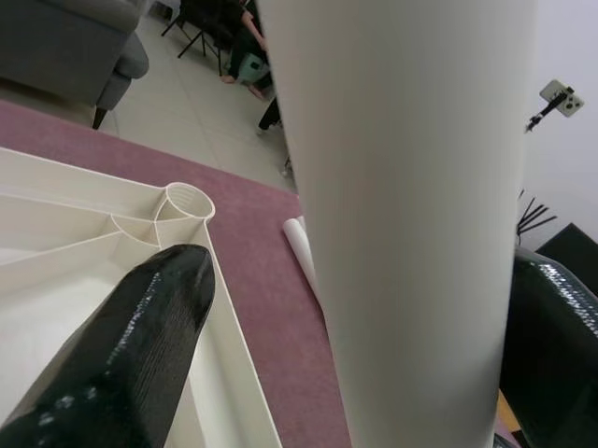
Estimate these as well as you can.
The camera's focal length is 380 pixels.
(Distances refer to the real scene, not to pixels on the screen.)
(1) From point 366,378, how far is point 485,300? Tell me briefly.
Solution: Looks like 1.0in.
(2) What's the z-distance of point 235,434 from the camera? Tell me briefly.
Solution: Approximately 11.1in.
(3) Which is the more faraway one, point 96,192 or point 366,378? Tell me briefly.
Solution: Point 96,192 is the farther one.
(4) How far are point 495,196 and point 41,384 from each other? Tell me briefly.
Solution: Estimated: 2.8in.
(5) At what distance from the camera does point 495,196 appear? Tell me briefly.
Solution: Looks like 2.2in.
